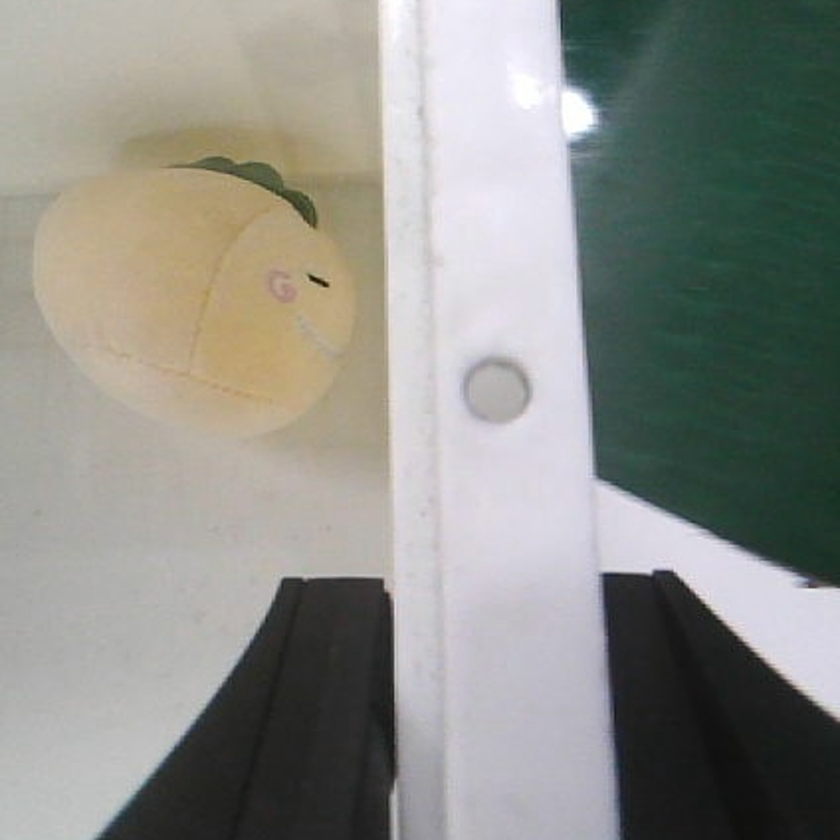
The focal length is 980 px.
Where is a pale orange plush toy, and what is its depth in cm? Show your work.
Location: (191, 284)
Edges: (48, 324), (351, 278)
Apparent span = √((351 - 48)² + (324 - 278)²) = 306 px
True span ≈ 8.6 cm
Depth = focal length · true span / apparent span = 980 · 8.6 / 306 = 27.5 cm
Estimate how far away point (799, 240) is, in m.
0.45
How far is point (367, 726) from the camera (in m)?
0.09
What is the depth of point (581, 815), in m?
0.08
